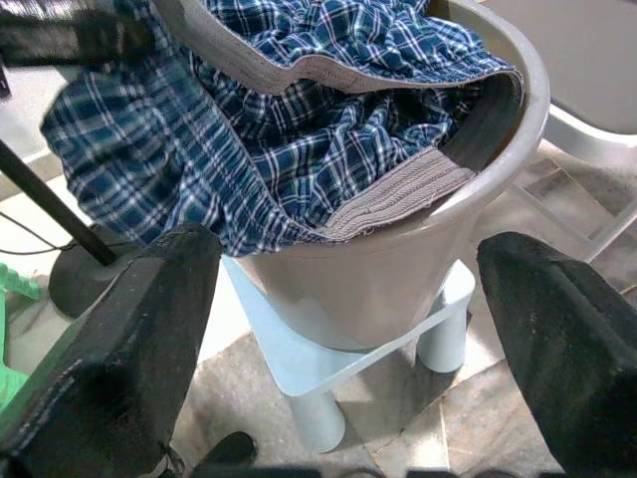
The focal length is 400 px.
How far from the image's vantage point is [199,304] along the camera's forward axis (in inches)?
3.38

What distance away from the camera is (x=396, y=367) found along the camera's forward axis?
0.76m

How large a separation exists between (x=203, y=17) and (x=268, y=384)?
714 mm

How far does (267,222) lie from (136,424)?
144 mm

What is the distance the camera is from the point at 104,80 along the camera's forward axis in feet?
0.64

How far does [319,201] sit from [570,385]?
15.8cm

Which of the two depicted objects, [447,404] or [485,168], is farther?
[447,404]

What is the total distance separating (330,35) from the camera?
24.2 cm

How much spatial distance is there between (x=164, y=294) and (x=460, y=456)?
73.2 centimetres

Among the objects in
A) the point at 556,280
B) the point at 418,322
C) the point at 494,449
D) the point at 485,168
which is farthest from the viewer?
the point at 494,449

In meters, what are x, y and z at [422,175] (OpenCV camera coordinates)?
(0.057, -0.033, 0.222)

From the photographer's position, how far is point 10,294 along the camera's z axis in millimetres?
1035

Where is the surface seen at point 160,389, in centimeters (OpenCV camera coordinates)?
(-2.7, 2.6, 6.9)

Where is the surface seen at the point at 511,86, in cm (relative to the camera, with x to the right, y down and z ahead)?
(12.2, -9.5, 25.4)

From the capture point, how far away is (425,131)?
0.25 metres

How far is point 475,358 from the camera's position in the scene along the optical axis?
2.435 ft

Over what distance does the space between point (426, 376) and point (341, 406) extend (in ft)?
0.54

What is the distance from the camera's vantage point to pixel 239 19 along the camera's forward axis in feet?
0.77

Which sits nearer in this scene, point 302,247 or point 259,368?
point 302,247

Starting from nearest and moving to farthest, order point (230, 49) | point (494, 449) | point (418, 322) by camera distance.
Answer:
point (230, 49)
point (418, 322)
point (494, 449)

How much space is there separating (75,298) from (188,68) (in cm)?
94.2

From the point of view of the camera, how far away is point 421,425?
2.274 feet

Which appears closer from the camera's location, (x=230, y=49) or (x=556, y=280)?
(x=556, y=280)
